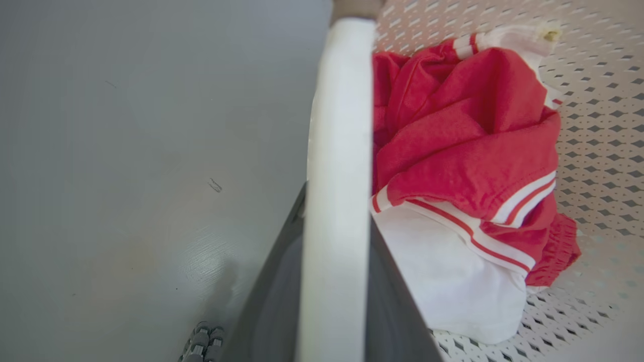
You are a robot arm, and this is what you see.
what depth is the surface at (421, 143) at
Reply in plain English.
Around 15.4 cm.
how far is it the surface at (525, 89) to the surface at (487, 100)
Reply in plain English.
Estimated: 2.0 cm.
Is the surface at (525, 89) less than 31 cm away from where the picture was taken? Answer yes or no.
Yes
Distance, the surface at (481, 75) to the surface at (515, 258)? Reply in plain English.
~12.3 cm
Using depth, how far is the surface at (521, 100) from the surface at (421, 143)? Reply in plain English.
Close to 6.2 cm.
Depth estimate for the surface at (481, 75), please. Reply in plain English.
Roughly 15.4 cm from the viewpoint.
